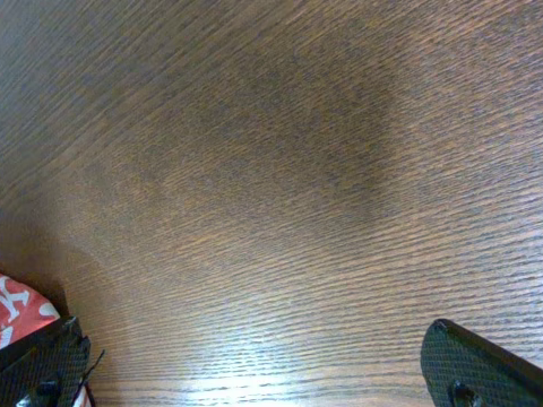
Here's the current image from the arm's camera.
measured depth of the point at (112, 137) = 189 millimetres
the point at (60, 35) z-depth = 185 millimetres
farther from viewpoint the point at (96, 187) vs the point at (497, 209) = The point at (96, 187)
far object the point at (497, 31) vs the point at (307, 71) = The point at (307, 71)
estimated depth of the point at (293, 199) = 156 millimetres
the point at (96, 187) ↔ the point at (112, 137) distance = 33 millimetres
